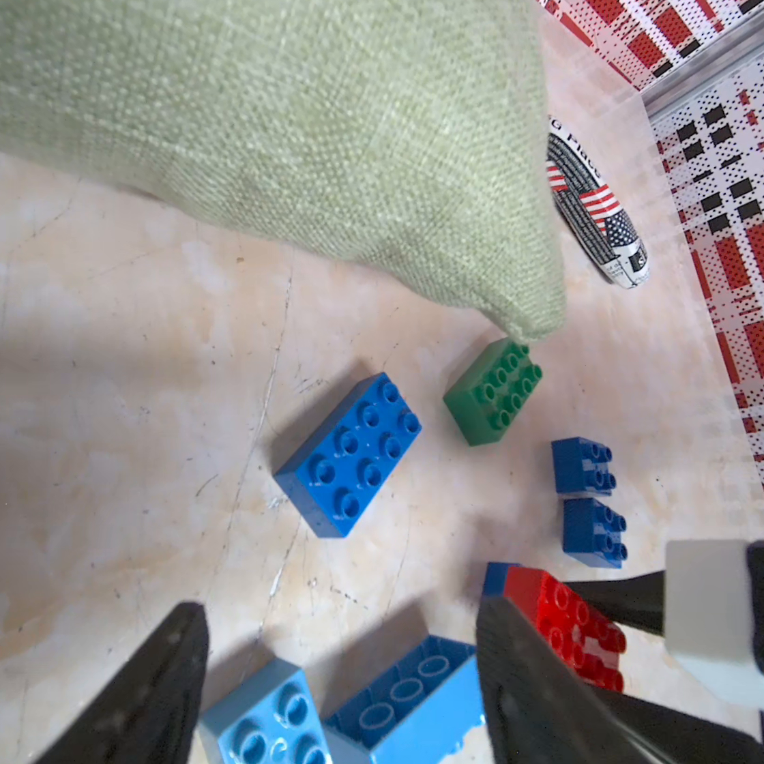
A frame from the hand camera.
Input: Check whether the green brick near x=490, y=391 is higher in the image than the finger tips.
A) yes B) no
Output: A
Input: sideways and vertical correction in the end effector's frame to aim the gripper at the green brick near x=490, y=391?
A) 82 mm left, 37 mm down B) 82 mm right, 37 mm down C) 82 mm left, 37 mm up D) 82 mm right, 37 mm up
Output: B
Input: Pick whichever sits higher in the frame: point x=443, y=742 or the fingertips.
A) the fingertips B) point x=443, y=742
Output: A
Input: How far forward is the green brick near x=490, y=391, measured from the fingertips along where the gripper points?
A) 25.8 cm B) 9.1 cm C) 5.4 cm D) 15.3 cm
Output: D
